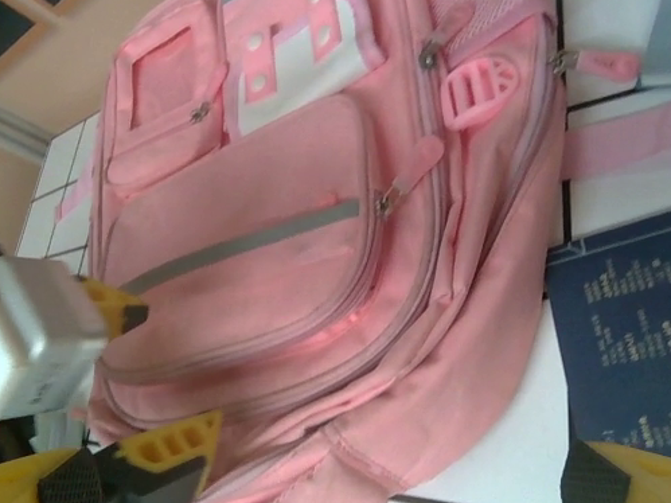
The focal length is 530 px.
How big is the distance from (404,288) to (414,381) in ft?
0.144

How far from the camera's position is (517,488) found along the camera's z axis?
0.232 m

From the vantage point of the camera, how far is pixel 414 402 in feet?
0.732

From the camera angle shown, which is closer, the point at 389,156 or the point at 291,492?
the point at 291,492

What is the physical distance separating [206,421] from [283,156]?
0.157 m

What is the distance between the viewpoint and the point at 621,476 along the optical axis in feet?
0.246

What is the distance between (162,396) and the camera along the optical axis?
0.308 metres

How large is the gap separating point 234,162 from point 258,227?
0.062 meters

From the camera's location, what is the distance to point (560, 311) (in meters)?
0.240

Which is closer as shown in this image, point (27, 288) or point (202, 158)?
point (27, 288)

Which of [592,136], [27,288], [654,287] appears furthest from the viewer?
[592,136]

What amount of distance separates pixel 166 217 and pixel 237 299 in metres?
0.112

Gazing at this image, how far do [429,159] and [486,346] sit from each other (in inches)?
3.68

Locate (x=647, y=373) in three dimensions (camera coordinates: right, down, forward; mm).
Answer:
(123, 48, 210)

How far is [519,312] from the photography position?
23.9 cm

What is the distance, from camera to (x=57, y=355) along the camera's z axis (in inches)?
6.62

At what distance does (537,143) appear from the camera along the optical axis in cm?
24.8

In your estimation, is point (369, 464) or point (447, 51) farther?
point (447, 51)

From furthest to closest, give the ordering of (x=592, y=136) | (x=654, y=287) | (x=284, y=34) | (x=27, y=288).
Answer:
(x=284, y=34), (x=592, y=136), (x=654, y=287), (x=27, y=288)

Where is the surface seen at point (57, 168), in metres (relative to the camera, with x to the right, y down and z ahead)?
(-0.381, -0.113, 0.717)

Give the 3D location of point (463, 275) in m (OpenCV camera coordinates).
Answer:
(0.056, 0.011, 0.235)

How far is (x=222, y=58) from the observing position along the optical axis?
40.5 centimetres

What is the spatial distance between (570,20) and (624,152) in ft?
0.299
